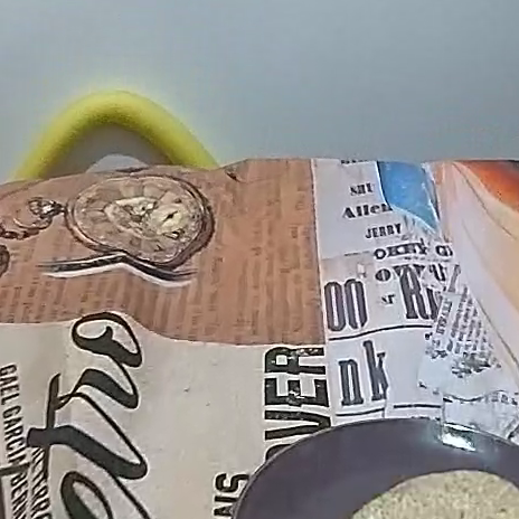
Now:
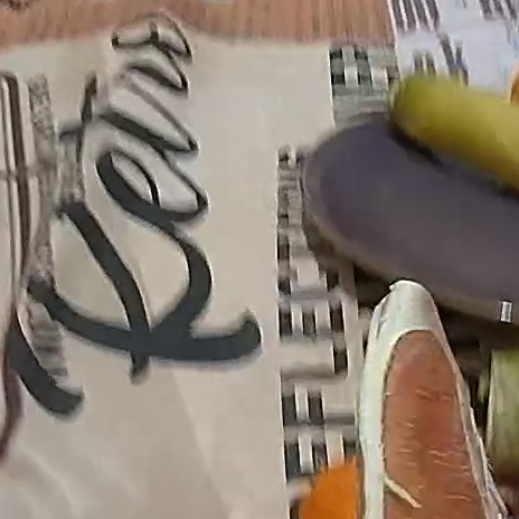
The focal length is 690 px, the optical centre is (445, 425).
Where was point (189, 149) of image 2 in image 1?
[139, 469]
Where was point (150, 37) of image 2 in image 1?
[105, 337]
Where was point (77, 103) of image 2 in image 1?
[43, 402]
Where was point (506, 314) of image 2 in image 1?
out of view
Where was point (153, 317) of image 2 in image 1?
out of view
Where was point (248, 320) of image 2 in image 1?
out of view
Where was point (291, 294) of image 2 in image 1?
out of view
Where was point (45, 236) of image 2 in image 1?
out of view
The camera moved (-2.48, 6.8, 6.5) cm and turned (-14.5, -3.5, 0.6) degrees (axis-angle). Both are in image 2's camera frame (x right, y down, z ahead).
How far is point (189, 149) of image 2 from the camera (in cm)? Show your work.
Same point in image 1: (139, 469)
Lens distortion: too large to triangulate
Depth by eye: about 29.8 cm
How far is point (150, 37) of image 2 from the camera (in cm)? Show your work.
Same point in image 1: (105, 337)
Lens distortion: too large to triangulate
Depth by eye: about 32.1 cm
